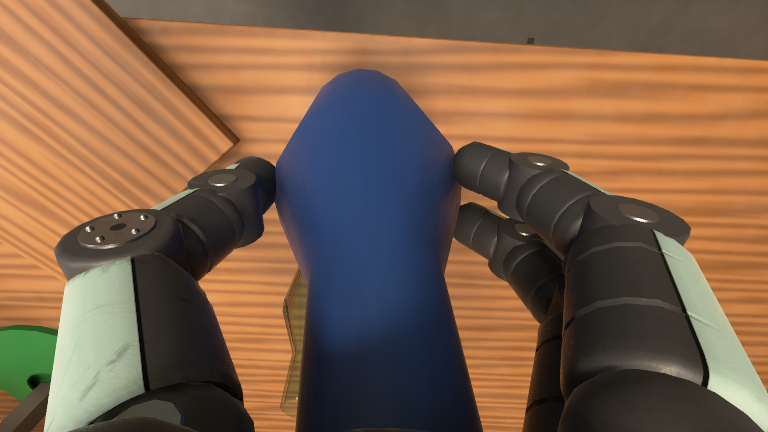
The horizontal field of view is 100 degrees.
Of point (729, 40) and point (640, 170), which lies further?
point (729, 40)

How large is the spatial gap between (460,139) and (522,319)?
0.290 metres

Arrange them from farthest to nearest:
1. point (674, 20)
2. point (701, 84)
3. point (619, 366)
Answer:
point (674, 20), point (701, 84), point (619, 366)

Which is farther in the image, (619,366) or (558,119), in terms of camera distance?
(558,119)

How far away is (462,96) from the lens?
12.49 inches

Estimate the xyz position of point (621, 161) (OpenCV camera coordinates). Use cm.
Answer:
(25.4, -5.8, 34.5)

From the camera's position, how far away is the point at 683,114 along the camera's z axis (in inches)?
12.55

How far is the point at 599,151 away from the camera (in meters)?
0.340

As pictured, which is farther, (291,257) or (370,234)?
(291,257)

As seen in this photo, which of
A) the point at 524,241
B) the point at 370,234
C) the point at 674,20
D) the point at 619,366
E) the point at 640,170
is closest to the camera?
the point at 619,366

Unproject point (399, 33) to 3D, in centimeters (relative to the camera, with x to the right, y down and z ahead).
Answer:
(4.9, -57.5, 101.3)

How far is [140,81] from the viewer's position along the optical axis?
11.93 inches

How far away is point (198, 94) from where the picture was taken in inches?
12.78

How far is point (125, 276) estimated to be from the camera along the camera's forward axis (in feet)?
0.233

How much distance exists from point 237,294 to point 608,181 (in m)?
0.493

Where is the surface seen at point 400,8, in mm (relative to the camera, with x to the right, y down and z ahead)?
(50, -632, 980)

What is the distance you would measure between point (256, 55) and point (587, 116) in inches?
12.98

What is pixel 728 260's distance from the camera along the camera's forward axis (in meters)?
0.403

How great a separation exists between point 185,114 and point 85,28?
3.89 inches

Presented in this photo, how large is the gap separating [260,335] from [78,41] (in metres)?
0.412

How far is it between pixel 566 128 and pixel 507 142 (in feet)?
0.193

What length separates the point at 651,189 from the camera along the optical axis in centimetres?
35.9

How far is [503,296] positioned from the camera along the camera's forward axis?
445mm
